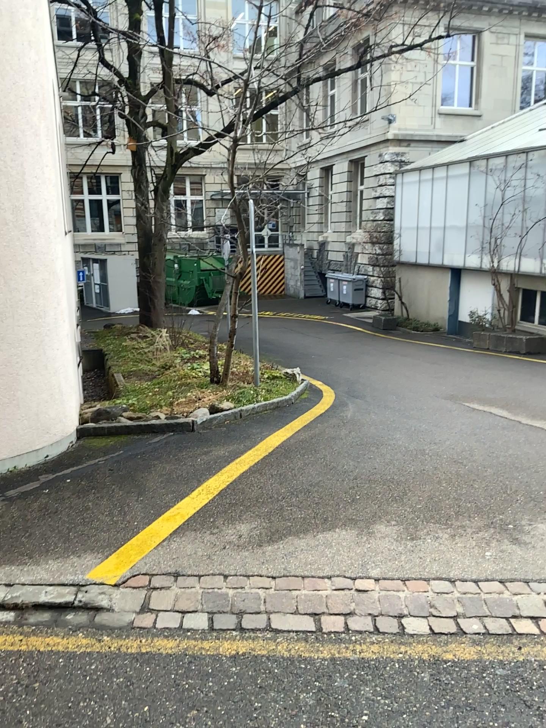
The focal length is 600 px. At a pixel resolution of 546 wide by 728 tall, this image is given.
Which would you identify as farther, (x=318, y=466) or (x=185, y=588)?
(x=318, y=466)

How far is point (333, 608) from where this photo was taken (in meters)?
2.55

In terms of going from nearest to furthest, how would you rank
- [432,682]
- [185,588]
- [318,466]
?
[432,682], [185,588], [318,466]

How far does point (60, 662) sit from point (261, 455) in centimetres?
245

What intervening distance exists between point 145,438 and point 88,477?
3.31ft

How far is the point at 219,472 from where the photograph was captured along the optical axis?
419 centimetres

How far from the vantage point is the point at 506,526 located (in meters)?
3.38

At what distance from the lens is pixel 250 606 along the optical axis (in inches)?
102

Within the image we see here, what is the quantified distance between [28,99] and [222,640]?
3763 millimetres

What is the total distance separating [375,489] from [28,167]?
127 inches

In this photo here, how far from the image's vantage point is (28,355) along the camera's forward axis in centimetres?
415

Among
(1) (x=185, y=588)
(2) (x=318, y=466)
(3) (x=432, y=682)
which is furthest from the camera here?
(2) (x=318, y=466)

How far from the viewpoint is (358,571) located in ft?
9.39

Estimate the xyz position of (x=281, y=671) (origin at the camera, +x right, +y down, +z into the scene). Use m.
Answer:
(0.04, 1.16, 2.23)

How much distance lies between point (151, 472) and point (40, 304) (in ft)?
4.69

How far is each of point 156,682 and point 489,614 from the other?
54.7 inches

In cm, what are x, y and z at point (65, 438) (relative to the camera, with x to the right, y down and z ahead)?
(-157, 62, 461)

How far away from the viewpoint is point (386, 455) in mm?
4645

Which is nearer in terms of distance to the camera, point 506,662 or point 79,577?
point 506,662

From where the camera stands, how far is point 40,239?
435cm

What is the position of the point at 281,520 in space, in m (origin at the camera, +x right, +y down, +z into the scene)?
(0.05, 0.93, 3.42)

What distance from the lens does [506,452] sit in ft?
15.6

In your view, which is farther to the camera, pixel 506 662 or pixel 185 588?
pixel 185 588
